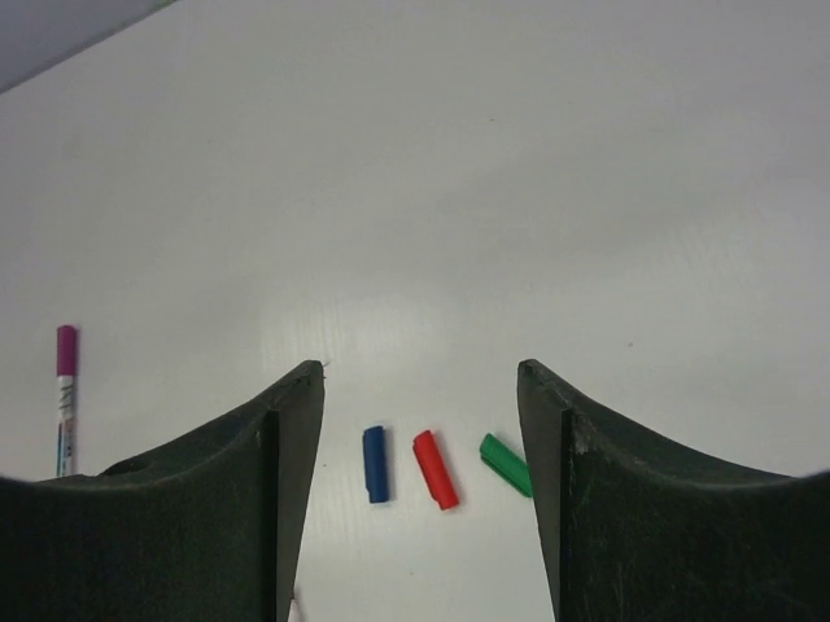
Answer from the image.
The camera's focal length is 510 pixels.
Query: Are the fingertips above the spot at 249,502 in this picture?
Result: yes
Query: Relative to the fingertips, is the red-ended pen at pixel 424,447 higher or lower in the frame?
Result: lower
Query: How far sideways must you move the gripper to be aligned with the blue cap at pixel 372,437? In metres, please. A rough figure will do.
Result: left 0.03 metres
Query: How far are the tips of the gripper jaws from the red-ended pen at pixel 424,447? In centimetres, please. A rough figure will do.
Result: about 14 centimetres
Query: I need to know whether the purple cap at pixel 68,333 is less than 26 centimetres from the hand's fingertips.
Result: no
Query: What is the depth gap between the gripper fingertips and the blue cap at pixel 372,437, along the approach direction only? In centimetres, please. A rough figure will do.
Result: about 5 centimetres
